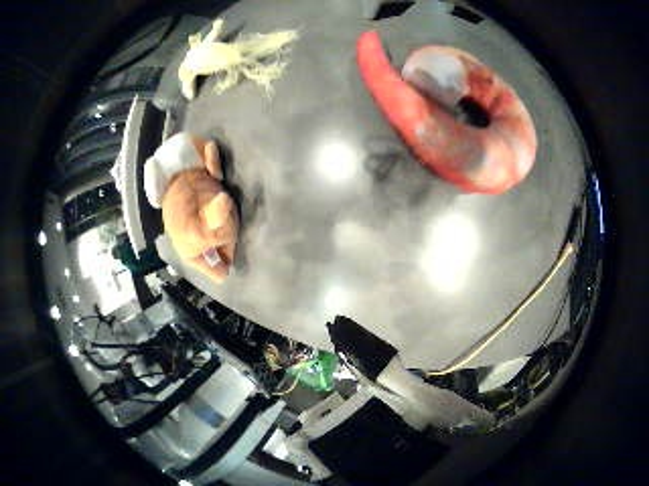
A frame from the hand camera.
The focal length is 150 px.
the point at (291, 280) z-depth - 18.4 centimeters
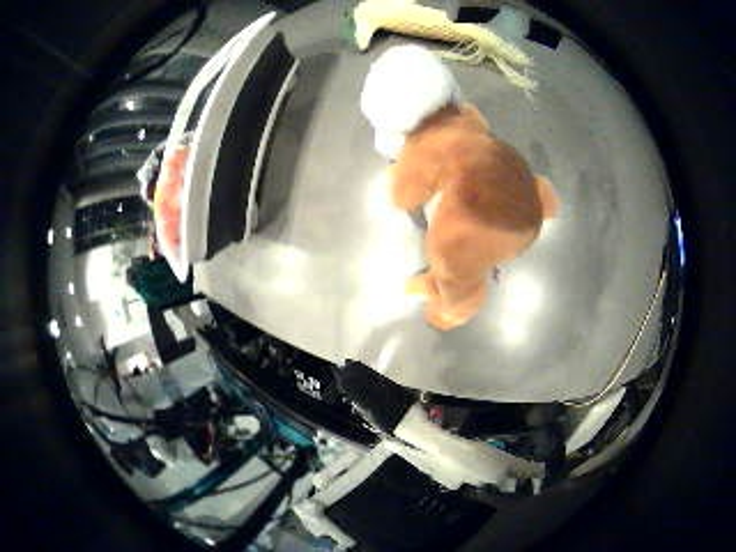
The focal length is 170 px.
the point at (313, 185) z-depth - 19.0 centimeters
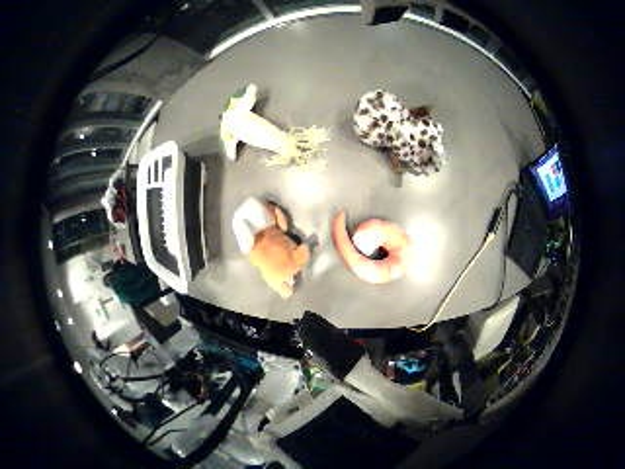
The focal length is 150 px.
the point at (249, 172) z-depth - 31.1 centimeters
